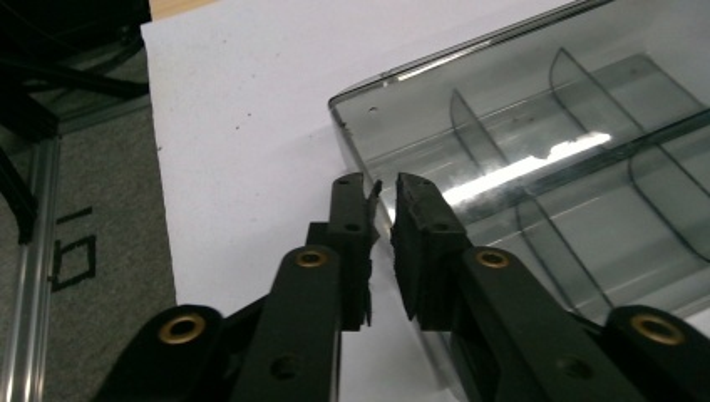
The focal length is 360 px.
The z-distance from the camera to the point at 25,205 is 39.8 in.
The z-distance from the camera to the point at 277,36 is 9.8 in.
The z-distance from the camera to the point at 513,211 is 6.9 in.
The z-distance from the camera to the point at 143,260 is 37.0 in.
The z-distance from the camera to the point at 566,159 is 7.2 in.
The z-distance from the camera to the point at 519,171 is 7.3 in.
